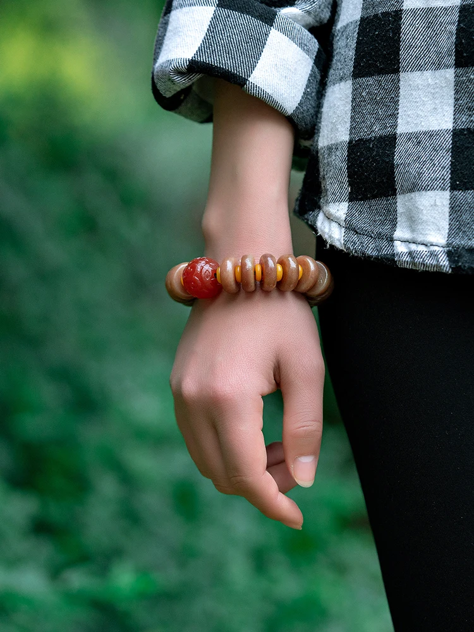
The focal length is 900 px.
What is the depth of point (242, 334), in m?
0.45
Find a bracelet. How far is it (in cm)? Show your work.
Location: (248, 277)
Opposite edges: (165, 280), (332, 276)
Span in pixels = sqrt((332 - 165)^2 + (280 - 276)^2) = 167 px
Real span: about 8.5 cm
Distance from the camera = focal length * real span / span in pixels = 900 * 8.5 / 167 = 45.8 cm
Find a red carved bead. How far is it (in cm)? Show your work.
Location: (201, 278)
Opposite edges: (197, 258), (206, 297)
Span in pixels = sqrt((206 - 197)^2 + (297 - 258)^2) = 40 px
Real span: about 2.1 cm
Distance from the camera = focal length * real span / span in pixels = 900 * 2.1 / 40 = 47.2 cm
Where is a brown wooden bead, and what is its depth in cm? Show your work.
Location: (177, 285)
Opposite edges: (172, 267), (183, 304)
Span in pixels = sqrt((183 - 172)^2 + (304 - 267)^2) = 39 px
Real span: about 2.1 cm
Distance from the camera = focal length * real span / span in pixels = 900 * 2.1 / 39 = 48.5 cm
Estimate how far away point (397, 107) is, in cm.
41.9
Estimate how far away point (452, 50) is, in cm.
40.7
